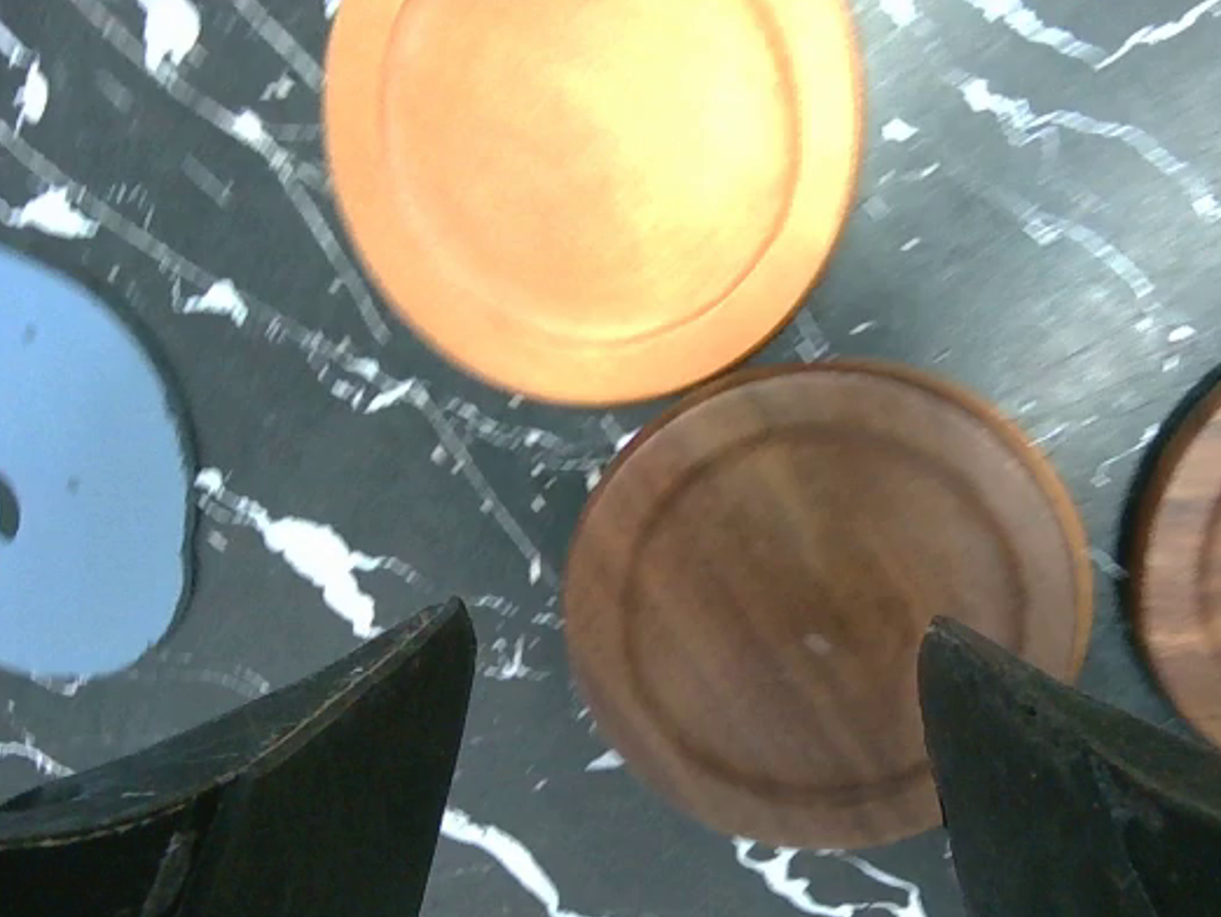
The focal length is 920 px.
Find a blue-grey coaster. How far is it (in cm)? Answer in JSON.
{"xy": [64, 490], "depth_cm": 17.9}
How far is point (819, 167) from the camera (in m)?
0.147
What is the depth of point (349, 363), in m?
0.169
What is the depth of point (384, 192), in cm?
15.4
